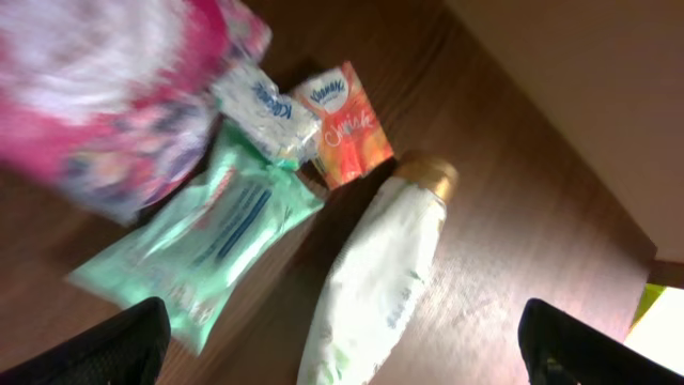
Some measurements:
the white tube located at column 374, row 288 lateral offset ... right: 23 mm
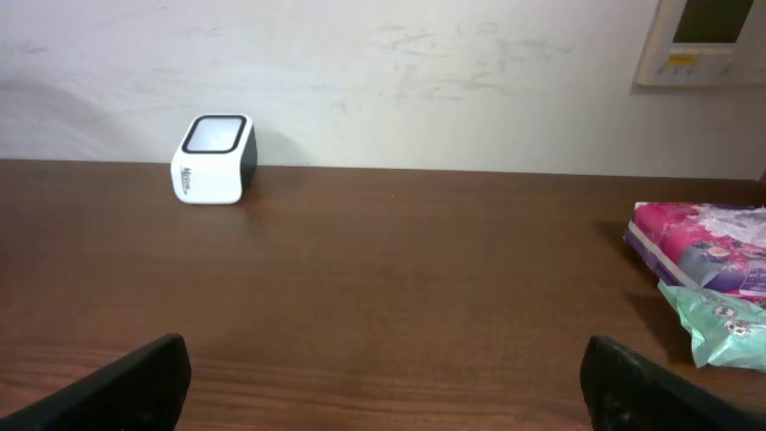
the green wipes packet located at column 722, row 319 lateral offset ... right: 252 mm
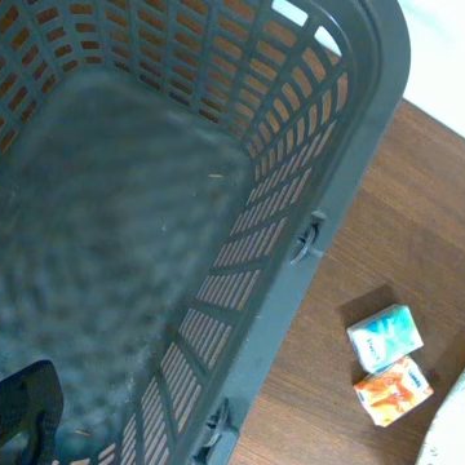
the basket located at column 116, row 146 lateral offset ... left: 164 mm
